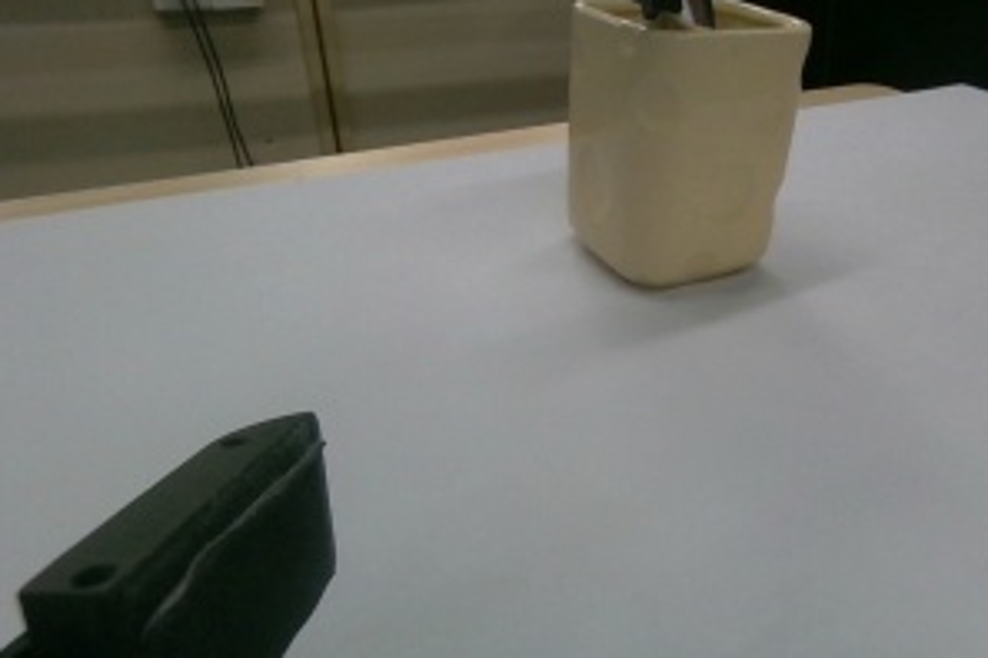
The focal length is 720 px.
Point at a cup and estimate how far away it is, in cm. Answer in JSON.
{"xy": [683, 91], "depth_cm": 27.1}
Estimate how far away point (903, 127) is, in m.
0.55
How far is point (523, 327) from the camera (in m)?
0.30
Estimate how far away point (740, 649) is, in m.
0.18
